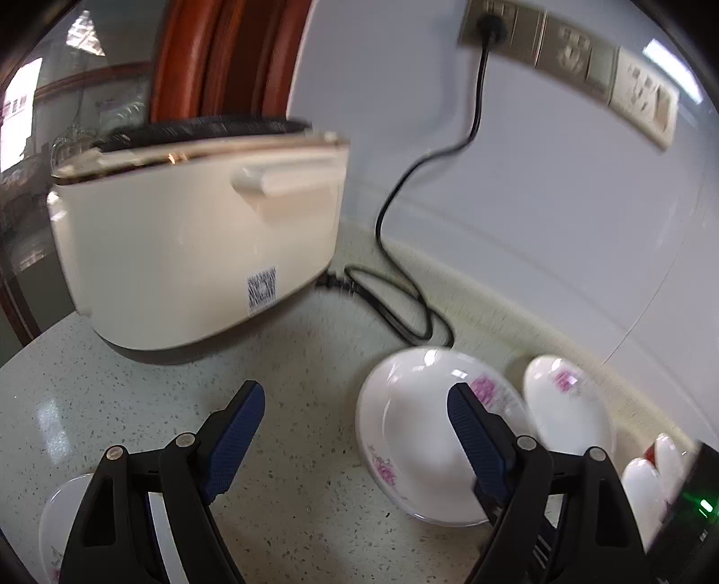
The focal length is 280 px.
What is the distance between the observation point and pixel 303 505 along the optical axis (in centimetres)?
13.3

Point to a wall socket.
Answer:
[476,16]

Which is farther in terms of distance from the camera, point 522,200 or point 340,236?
point 340,236

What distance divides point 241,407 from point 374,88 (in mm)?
340

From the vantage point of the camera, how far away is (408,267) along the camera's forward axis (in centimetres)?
32.8

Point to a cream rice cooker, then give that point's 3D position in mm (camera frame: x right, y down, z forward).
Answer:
(197,252), at (-85, -30, 128)

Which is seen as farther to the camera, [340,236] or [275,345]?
[340,236]

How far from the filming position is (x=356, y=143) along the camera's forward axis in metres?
0.296

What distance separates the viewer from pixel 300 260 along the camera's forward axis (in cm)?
20.5

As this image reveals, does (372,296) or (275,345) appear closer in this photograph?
(275,345)

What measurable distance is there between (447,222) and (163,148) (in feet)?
0.910

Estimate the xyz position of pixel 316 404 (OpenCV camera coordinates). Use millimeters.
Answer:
(-28, 70, 192)

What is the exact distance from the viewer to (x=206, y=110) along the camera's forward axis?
278 millimetres

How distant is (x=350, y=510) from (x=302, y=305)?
0.192m

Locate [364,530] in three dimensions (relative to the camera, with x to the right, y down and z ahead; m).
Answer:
(0.005, 0.133, 0.127)

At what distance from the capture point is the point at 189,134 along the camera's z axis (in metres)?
0.102

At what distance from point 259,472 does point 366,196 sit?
310 mm

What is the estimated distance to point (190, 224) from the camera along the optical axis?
11.7 cm

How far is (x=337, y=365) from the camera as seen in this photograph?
22.6 centimetres
